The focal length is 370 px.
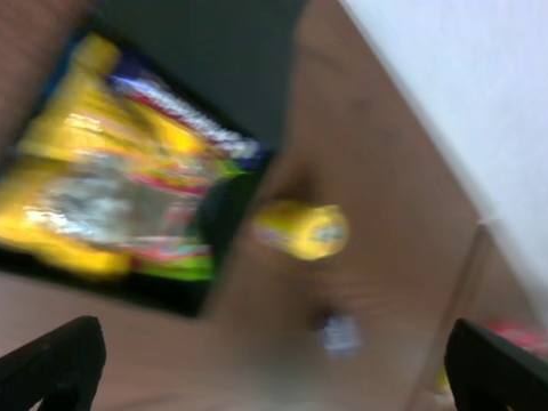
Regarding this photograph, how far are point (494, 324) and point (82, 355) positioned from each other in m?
1.223

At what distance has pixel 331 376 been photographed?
62.8 cm

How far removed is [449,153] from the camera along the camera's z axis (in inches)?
28.42

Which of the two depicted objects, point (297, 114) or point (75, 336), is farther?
point (297, 114)

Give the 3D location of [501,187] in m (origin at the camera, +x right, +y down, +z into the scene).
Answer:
(0.462, -0.036, 0.749)

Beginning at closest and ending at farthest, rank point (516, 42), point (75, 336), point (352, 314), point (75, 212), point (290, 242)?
1. point (75, 336)
2. point (75, 212)
3. point (290, 242)
4. point (516, 42)
5. point (352, 314)

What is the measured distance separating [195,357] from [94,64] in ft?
1.111

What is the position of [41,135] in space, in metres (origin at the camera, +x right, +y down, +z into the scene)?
(-0.159, -0.048, 0.251)

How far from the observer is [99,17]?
0.822 ft

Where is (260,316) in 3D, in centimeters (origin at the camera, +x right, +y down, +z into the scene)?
(-1.8, 14.9, 49.7)

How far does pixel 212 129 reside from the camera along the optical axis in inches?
12.81

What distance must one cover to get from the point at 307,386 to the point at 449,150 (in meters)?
0.501

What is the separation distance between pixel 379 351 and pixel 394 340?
1.91 inches

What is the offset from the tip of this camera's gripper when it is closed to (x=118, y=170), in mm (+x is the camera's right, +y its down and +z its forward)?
(-116, -60, 184)

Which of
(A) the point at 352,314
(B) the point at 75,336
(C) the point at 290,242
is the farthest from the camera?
(A) the point at 352,314

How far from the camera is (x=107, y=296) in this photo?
0.988 ft

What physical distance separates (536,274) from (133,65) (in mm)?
1130

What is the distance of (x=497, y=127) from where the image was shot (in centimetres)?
60.9

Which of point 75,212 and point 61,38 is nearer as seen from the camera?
point 75,212

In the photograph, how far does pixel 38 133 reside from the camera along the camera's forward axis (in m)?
0.252

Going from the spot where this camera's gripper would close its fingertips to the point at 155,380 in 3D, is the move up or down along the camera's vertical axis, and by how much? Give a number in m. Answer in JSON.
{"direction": "down", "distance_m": 0.163}

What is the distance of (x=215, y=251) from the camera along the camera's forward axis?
35.2 cm

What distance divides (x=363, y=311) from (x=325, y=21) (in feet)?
1.532

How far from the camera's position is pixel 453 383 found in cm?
9.2

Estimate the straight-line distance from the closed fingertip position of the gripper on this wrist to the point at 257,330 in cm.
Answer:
42.4

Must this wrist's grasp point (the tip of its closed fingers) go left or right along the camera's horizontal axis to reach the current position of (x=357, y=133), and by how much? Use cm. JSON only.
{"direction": "right", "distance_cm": 12.5}

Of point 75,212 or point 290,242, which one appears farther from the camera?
point 290,242
